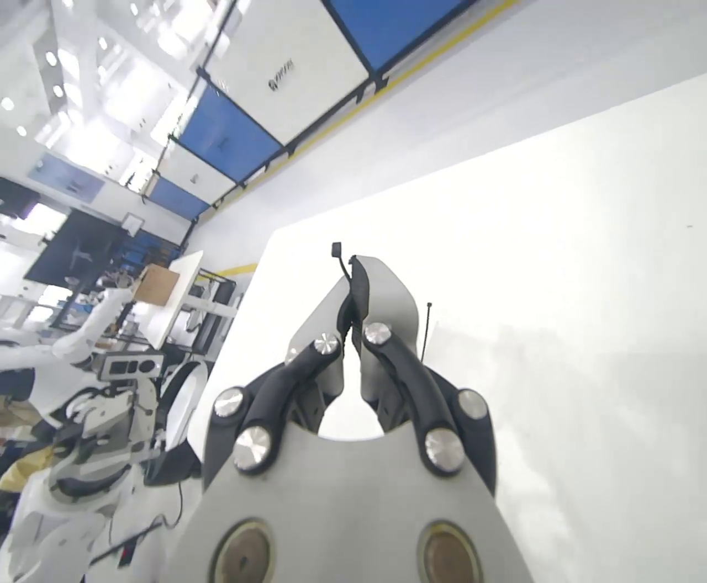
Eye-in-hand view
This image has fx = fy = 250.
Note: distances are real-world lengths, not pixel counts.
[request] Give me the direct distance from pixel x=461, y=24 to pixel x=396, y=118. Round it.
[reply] Approx. 0.7 metres.
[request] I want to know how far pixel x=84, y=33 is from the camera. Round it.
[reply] Approx. 3.2 metres.
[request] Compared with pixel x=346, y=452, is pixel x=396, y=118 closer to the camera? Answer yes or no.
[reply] No.
